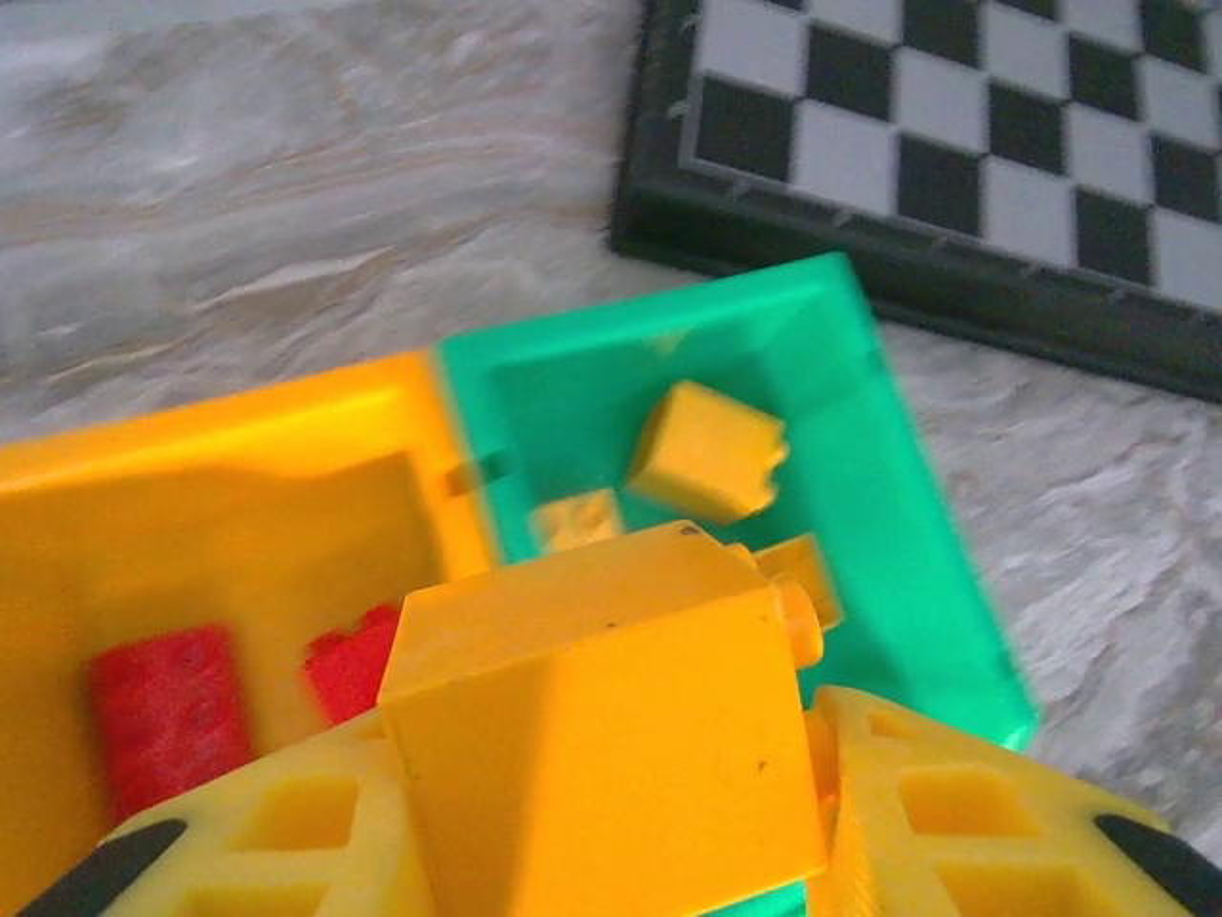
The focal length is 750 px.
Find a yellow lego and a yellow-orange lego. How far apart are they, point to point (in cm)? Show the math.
Yellow lego: pixel (711, 449), depth: about 24.2 cm
Yellow-orange lego: pixel (592, 707), depth: about 7.2 cm
Offset in the image plane: about 4.2 cm
Depth offset = 24.2 - 7.2 = 17.0 cm
Distance = sqrt(offset in the image plane^2 + depth offset^2) = sqrt(4.2^2 + 17.0^2) = 17.5 cm
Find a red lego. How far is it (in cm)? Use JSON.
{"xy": [167, 692], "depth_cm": 19.9}
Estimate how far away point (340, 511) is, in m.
0.24
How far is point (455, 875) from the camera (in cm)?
6.7
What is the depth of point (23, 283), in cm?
23.9
